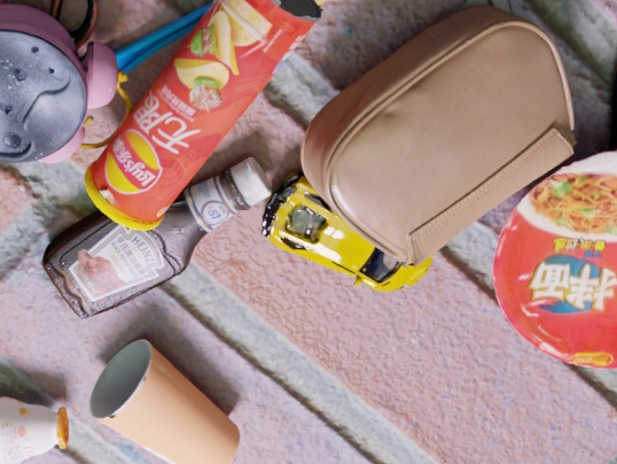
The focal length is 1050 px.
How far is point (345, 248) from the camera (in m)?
0.854
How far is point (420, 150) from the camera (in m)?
0.755
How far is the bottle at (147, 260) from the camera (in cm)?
87.1
